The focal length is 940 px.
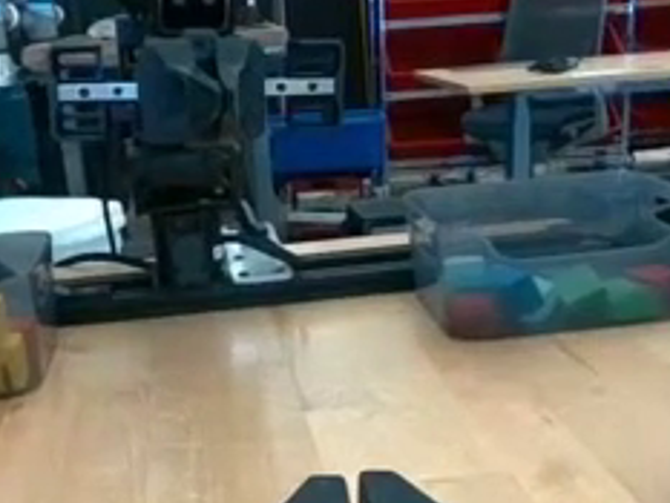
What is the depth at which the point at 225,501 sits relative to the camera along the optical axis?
1.505 feet

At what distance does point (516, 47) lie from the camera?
3862 mm

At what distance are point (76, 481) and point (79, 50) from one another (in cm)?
25.6

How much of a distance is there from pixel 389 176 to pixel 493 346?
10.722ft

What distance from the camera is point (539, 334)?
662 millimetres

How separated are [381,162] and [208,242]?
305.4 cm

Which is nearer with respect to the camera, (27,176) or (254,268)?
(254,268)

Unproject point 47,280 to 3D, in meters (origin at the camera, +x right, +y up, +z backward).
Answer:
(-0.215, -0.022, -0.683)

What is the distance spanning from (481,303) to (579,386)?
0.100 metres

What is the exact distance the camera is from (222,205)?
75.1 centimetres

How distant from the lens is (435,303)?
681 millimetres

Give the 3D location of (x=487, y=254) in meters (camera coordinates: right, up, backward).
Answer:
(0.101, -0.004, -0.646)

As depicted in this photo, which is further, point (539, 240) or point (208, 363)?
point (539, 240)

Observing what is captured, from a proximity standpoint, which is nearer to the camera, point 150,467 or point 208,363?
point 150,467

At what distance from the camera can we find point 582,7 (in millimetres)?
3852

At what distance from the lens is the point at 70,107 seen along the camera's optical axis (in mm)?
566

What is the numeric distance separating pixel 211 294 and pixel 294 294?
0.068m

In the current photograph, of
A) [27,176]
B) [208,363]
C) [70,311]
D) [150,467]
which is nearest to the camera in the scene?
[150,467]

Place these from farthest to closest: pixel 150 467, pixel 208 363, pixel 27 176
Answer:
pixel 27 176, pixel 208 363, pixel 150 467

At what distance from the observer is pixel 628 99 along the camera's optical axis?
12.619 ft

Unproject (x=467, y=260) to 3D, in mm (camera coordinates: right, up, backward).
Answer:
(88, -7, -645)

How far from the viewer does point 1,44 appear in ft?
8.938

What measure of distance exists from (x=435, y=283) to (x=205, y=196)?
196 mm
